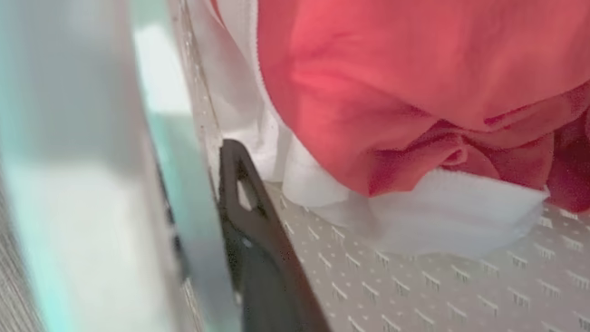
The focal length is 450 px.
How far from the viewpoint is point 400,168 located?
0.532 feet

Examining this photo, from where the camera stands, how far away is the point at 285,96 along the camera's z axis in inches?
5.14

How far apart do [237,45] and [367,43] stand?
4.0cm

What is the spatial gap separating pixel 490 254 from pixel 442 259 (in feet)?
0.062

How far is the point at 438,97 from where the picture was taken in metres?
0.145

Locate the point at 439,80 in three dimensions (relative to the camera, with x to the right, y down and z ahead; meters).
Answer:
(0.044, -0.027, 0.143)

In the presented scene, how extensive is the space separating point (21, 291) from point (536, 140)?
0.878 feet

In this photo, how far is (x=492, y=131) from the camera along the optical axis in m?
0.164

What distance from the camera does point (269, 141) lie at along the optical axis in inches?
5.88

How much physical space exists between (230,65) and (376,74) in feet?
0.146

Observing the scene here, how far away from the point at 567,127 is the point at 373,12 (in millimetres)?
109

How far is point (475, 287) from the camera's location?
0.181 m

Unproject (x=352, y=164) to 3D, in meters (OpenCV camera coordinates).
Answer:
(0.018, -0.001, 0.153)

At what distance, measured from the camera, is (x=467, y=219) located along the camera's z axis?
183mm

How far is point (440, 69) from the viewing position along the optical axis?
141 mm

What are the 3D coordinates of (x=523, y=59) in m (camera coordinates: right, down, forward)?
(0.069, -0.033, 0.144)

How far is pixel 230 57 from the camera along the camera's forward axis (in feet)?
0.416
